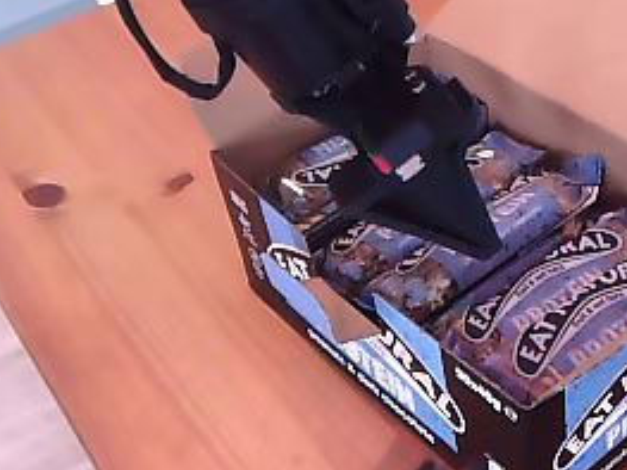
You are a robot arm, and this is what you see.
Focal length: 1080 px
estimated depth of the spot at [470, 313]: 0.459 meters.
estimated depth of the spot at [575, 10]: 0.538 meters.
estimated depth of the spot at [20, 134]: 0.761 meters.
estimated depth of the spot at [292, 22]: 0.375 meters.
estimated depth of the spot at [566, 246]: 0.484 meters.
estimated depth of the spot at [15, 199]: 0.701 meters.
